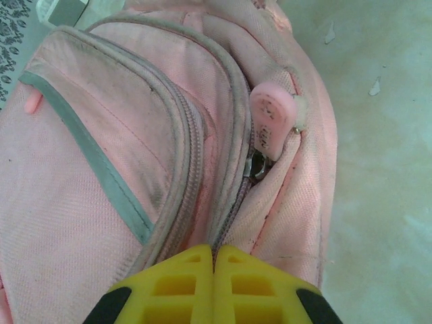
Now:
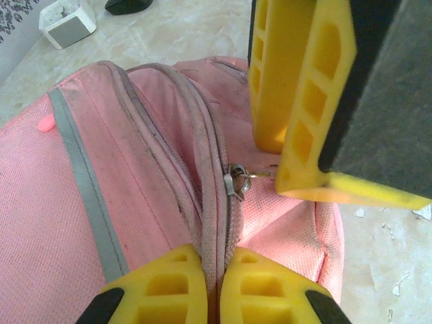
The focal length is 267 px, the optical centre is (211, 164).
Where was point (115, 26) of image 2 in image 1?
out of view
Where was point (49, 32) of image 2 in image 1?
[49, 20]
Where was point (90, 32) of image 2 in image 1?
[85, 3]
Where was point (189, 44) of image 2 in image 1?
out of view
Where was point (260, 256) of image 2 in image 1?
moved
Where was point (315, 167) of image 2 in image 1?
moved
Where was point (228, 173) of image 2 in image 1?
moved
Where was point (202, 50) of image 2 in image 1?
out of view
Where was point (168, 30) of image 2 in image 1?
out of view
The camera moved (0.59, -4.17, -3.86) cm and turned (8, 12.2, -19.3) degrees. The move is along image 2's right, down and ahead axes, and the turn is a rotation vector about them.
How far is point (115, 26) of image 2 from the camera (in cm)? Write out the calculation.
Same point in image 1: out of view, so can't triangulate
Depth ≈ 46.2 cm
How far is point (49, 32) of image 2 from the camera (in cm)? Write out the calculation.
Same point in image 1: (49, 20)
Lens distortion: small
Corrected for the turn = (49, 20) rotated by (-8, -12.2, 19.3) degrees = (36, -8)
Shift in y = -8 - 32 = -40 px
Pixels from centre = -8 - 164 = -172 px
Depth = (focal length * move down - pixels from centre * move ahead) / shift = (267 * (-4.17) - (-172) * (-3.86)) / (-40) = (-1113.39 - 663.92) / (-40) = -1777.31 / (-40) = 44.4 cm
